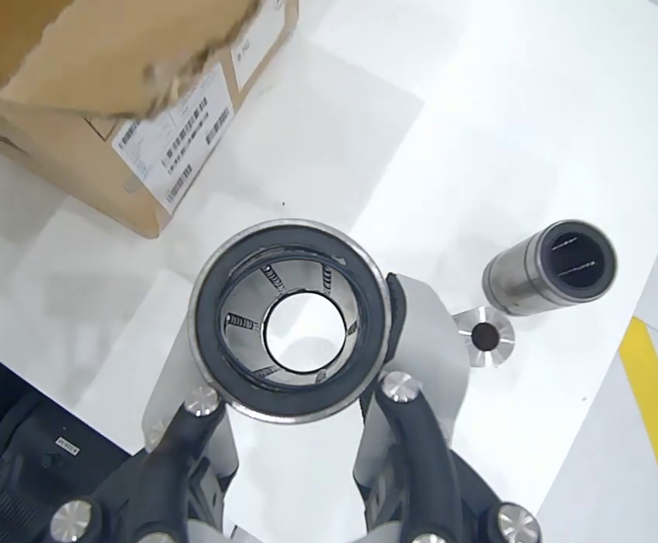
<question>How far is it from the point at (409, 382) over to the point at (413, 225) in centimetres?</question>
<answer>22.7</answer>
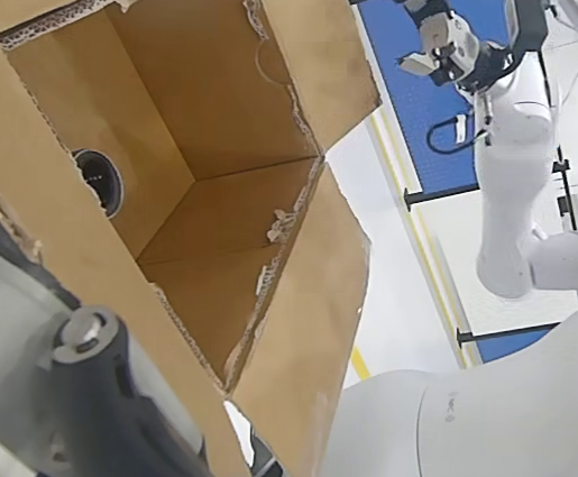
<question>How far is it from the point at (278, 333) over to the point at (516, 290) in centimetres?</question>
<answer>54.6</answer>
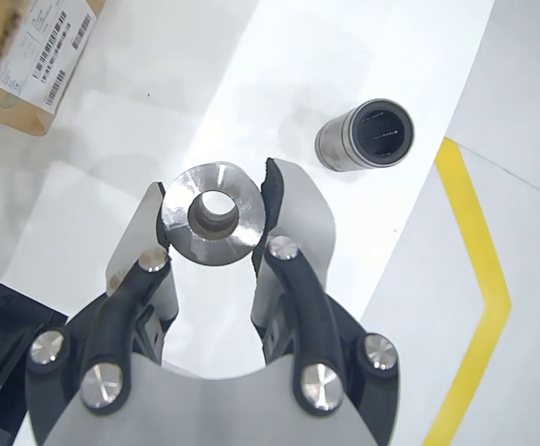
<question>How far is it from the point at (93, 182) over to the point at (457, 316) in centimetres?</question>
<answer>111.9</answer>
